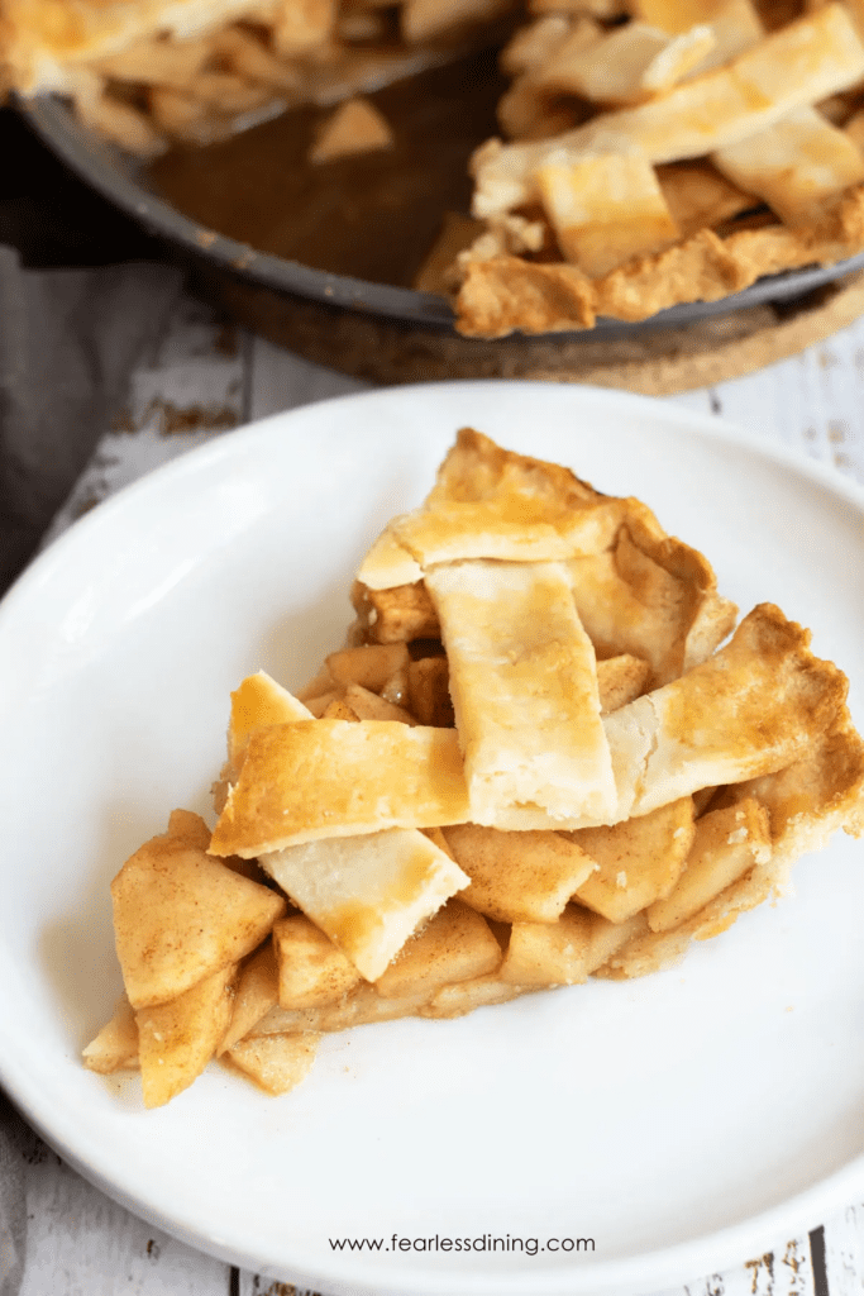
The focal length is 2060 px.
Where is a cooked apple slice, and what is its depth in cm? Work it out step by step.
Position in the image: (184, 919)
Opposite edges: (118, 957), (251, 880)
Size in pixels = √((251 − 118)² + (957 − 880)²) = 154 px
Physical size ≈ 2.5 cm
Distance from the camera = focal length × physical size / size in pixels = 2060 × 2.5 / 154 = 33.4 cm
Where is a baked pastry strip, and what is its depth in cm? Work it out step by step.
Position in the image: (523, 694)
Opposite edges: (486, 561), (555, 825)
Size in pixels = √((555 − 486)² + (825 − 561)²) = 273 px
Physical size ≈ 4.6 cm
Distance from the camera = focal length × physical size / size in pixels = 2060 × 4.6 / 273 = 34.7 cm
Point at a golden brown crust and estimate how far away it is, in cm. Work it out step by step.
Position in the image: (347, 800)
Opposite edges: (225, 805), (462, 763)
Size in pixels = √((462 − 225)² + (805 − 763)²) = 241 px
Physical size ≈ 4.0 cm
Distance from the camera = focal length × physical size / size in pixels = 2060 × 4.0 / 241 = 34.2 cm
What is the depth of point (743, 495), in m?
0.428
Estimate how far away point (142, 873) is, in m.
0.345
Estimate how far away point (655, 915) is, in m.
0.354
